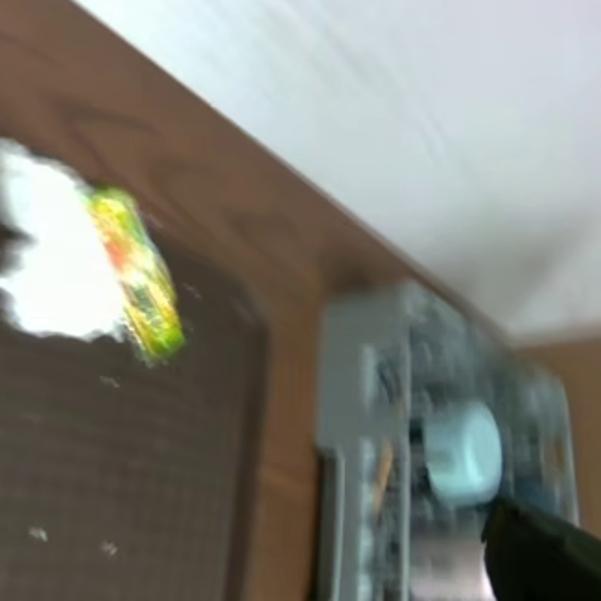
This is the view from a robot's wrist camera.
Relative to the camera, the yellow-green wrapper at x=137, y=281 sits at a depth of 477 mm.
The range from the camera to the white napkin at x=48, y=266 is 429 mm.
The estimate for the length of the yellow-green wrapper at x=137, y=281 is 142 mm.
